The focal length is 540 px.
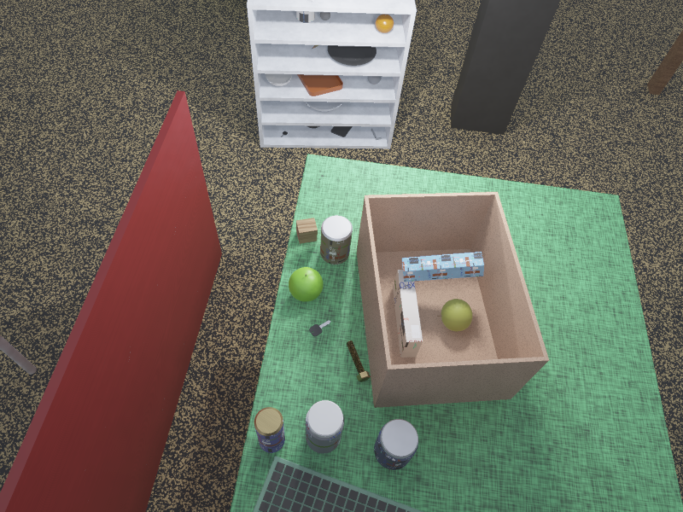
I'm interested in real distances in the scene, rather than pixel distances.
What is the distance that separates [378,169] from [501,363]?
2.355ft

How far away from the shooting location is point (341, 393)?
1160 millimetres

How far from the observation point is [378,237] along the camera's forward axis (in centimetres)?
130.8

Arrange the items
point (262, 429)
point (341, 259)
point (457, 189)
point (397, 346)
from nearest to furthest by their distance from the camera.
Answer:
1. point (262, 429)
2. point (397, 346)
3. point (341, 259)
4. point (457, 189)

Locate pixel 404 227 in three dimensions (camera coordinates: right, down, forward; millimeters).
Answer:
(149, -68, 1281)

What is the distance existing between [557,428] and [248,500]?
0.652 meters

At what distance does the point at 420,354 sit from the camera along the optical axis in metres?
1.217

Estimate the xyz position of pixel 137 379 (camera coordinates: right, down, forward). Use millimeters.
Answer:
(-512, 310, 1359)

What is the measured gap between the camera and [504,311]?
1.170m

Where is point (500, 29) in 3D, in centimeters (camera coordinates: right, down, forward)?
(61.0, -86.9, 207.2)

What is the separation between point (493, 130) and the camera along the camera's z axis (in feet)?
8.172

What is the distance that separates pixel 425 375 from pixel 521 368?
0.594 feet

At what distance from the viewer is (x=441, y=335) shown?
4.086 ft

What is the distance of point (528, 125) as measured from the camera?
2551 millimetres

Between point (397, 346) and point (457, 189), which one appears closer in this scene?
point (397, 346)

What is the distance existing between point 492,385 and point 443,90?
6.281 feet

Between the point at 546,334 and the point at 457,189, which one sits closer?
the point at 546,334

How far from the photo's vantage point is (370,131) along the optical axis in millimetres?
2446

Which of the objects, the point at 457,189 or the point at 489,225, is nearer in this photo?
the point at 489,225

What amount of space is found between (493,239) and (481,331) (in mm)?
217

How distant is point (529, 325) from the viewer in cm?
105.0

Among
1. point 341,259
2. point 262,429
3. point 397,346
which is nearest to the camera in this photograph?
point 262,429

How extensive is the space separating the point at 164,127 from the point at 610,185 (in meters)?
1.918
